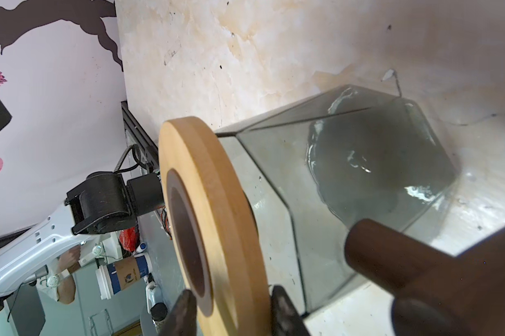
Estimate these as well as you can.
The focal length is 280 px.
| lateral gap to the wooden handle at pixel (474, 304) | 0.049 meters right. |
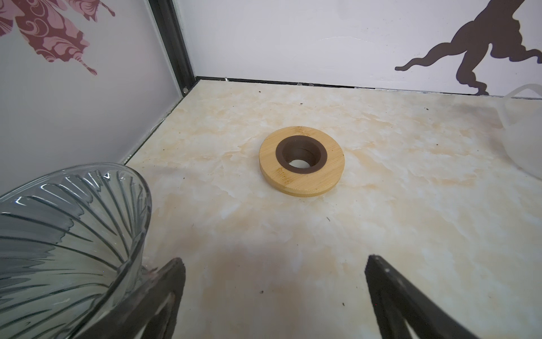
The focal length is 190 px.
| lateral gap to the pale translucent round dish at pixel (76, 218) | 0.137 meters left. |
